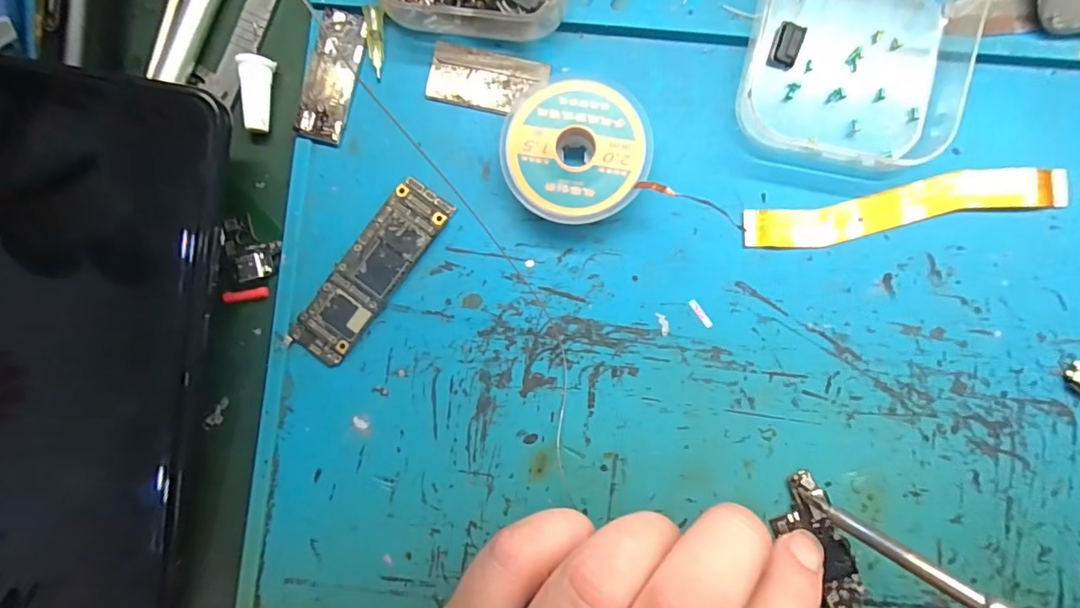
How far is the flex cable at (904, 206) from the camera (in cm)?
16.1
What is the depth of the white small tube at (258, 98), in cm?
16.5
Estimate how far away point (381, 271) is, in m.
0.161
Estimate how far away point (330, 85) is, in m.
0.165
